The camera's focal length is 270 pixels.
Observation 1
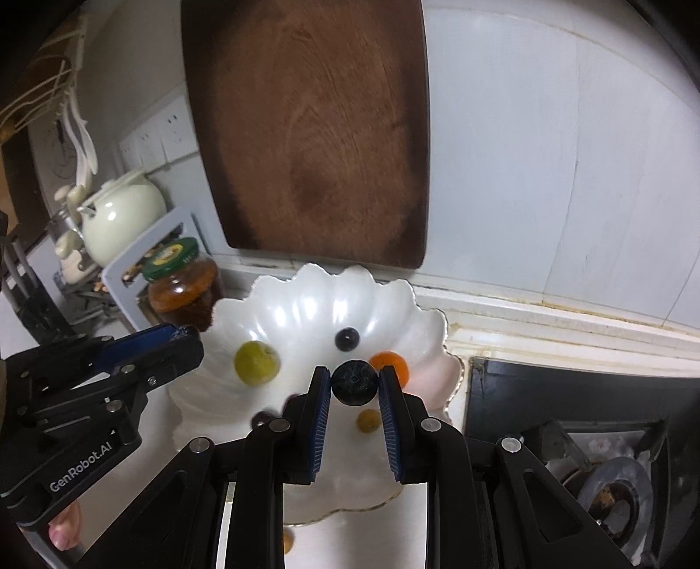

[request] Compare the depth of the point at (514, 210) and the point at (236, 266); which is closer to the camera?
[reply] The point at (514, 210).
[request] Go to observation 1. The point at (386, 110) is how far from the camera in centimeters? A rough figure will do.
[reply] 18 cm.
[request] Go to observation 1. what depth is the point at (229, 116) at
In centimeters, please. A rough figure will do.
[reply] 22 cm.
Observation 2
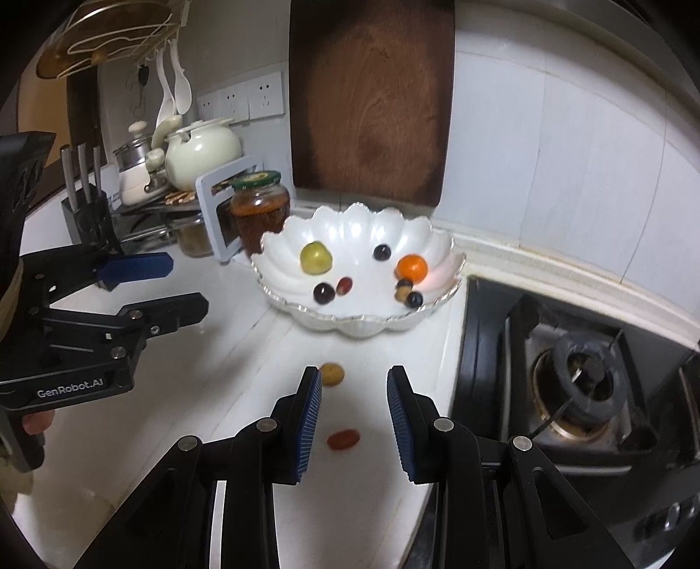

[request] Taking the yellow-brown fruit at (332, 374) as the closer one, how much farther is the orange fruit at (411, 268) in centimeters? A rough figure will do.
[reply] 11 cm.
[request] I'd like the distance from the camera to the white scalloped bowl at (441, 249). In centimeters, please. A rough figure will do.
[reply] 39 cm.
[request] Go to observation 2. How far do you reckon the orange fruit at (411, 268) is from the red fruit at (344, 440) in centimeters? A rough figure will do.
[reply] 24 cm.
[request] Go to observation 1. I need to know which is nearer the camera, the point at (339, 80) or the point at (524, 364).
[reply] The point at (339, 80).
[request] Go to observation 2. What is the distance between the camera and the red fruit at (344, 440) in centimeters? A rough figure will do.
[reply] 21 cm.
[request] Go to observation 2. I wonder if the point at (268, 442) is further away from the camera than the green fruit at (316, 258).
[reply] No.
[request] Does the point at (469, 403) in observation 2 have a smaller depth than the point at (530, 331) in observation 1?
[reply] Yes.
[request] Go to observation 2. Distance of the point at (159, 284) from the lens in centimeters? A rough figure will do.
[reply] 42 cm.
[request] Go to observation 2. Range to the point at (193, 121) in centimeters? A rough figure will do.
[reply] 46 cm.
